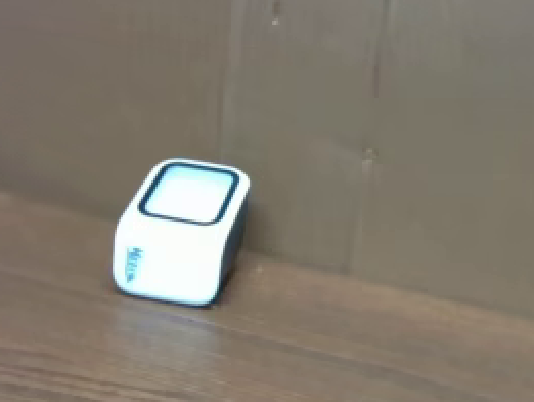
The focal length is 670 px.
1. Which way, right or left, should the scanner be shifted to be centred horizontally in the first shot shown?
right
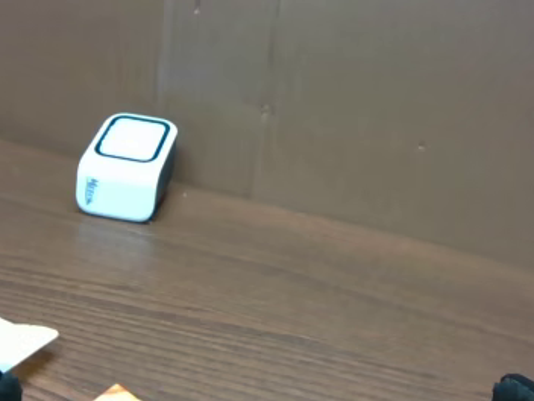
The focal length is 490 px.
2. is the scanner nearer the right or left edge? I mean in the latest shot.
left
